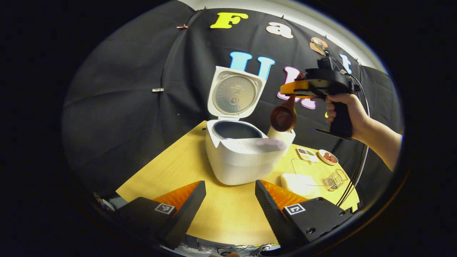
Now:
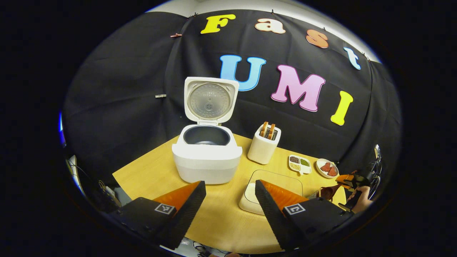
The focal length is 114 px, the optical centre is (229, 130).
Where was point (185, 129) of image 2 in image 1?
[210, 124]
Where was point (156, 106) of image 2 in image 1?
[152, 101]
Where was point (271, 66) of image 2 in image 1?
[279, 67]
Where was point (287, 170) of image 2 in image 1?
[300, 160]
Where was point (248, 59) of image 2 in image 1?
[259, 58]
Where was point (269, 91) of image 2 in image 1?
[275, 90]
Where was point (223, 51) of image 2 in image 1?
[233, 48]
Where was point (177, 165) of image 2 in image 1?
[229, 165]
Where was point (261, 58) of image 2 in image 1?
[270, 58]
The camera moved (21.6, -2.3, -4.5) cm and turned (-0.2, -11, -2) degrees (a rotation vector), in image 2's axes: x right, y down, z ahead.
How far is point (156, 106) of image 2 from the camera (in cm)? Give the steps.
Same point in image 1: (152, 101)
Lens distortion: too large to triangulate
Depth by eye ~ 85.9 cm
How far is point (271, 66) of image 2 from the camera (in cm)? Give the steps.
Same point in image 1: (279, 67)
Lens distortion: too large to triangulate
Depth by eye ~ 61.3 cm
